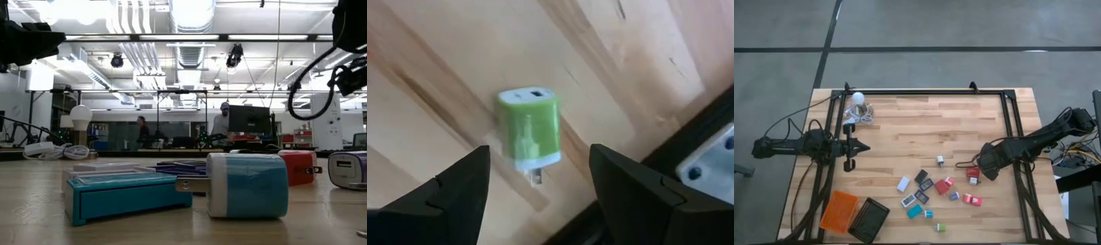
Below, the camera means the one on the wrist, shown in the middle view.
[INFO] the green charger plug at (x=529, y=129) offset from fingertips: Left: 0.7 cm / up: 0.7 cm / forward: 1.6 cm
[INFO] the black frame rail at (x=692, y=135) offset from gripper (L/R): Right: 10.5 cm
